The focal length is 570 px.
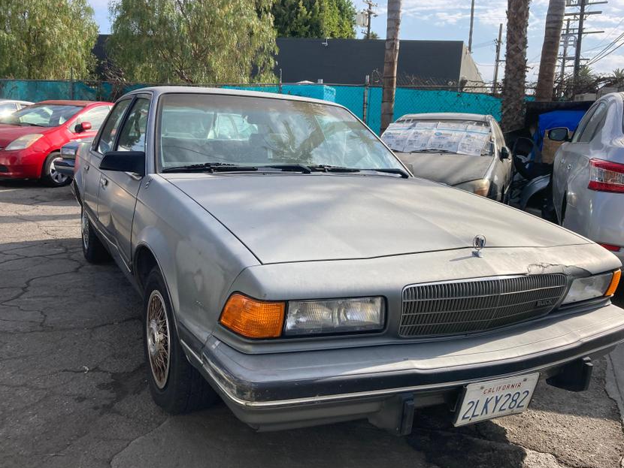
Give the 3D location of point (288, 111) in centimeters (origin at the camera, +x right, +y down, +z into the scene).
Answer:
(-15, -79, 369)

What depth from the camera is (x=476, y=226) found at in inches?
103

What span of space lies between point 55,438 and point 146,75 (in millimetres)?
17603

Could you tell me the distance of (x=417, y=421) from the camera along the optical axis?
9.15 ft

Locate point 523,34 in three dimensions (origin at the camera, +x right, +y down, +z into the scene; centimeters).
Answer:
(429, -406, 1146)

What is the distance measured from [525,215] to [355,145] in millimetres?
1233

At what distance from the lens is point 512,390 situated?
215 cm

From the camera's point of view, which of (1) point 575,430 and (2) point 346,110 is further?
(2) point 346,110

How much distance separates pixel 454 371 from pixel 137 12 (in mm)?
18720

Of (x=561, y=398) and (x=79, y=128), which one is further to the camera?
(x=79, y=128)

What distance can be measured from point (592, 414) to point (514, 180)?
690cm

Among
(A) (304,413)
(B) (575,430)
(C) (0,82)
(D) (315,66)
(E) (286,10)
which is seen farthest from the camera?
(E) (286,10)

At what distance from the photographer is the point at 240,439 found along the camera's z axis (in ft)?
8.39

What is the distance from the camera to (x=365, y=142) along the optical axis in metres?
3.87

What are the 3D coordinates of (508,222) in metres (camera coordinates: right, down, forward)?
(0.99, -0.06, 2.83)

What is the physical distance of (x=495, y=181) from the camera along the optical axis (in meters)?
6.43

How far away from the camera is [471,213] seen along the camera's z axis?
9.43ft

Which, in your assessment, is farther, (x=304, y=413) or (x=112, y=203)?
(x=112, y=203)

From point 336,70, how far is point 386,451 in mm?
28595

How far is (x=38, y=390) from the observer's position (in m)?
2.94

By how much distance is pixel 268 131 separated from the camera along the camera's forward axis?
11.5 ft

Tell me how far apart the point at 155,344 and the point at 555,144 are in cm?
881

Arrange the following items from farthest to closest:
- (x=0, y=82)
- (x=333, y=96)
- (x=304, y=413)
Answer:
1. (x=0, y=82)
2. (x=333, y=96)
3. (x=304, y=413)
